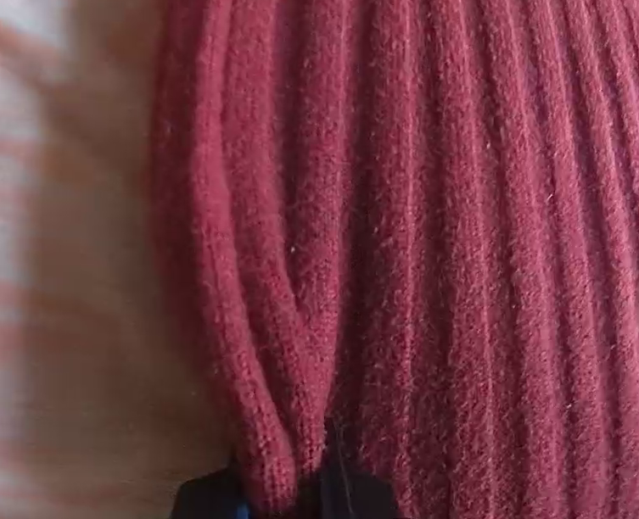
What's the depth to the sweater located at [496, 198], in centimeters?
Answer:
It's roughly 15.1 centimeters from the lens.
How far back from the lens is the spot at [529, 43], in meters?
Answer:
Roughly 0.175 meters.
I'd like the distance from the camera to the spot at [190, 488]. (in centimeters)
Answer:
8.8 centimeters, roughly.
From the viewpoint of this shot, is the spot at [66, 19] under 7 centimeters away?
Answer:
No
